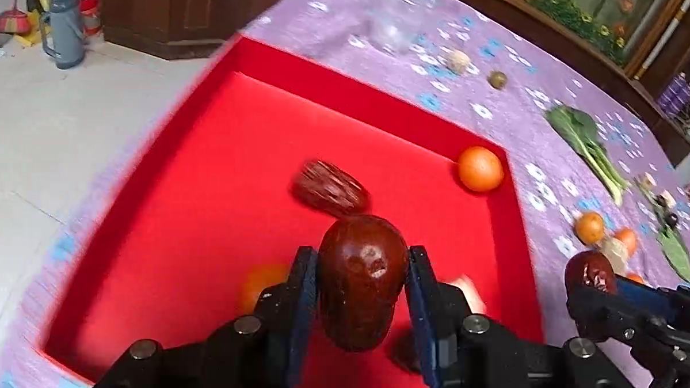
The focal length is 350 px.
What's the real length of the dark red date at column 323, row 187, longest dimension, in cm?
4.3
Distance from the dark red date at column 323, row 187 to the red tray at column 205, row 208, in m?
0.066
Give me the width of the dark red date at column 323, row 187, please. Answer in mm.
25
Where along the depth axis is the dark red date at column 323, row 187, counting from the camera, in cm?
19.1
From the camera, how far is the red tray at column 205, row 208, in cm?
17.6
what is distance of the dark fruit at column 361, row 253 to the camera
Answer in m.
0.102
